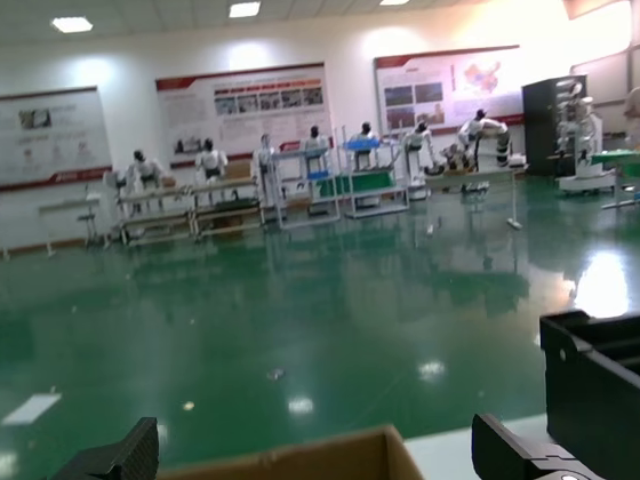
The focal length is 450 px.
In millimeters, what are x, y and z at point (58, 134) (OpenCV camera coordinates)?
(-4334, -1756, 7207)

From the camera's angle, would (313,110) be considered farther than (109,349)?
Yes

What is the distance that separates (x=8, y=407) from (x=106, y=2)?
573.5 centimetres

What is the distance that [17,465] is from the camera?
70.50 inches

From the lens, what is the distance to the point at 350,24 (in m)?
7.942

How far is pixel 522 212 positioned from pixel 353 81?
3.970 metres

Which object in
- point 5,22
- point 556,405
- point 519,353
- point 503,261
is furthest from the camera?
point 5,22

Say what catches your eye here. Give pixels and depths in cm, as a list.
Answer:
- box wall [303, 476]: 38.1 cm

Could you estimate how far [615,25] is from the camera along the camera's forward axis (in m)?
7.659

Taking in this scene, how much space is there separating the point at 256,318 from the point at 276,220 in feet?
13.436

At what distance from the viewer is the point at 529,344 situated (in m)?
2.326

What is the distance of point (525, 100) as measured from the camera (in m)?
8.152

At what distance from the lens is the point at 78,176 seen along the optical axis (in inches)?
289.05

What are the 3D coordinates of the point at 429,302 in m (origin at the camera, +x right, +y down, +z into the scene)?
(0.732, 0.419, 3.055)

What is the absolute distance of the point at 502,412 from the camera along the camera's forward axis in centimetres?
179.5

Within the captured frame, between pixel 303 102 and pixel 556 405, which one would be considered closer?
pixel 556 405

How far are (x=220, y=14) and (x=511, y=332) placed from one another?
21.942ft

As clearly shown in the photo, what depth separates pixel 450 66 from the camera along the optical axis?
8217 mm
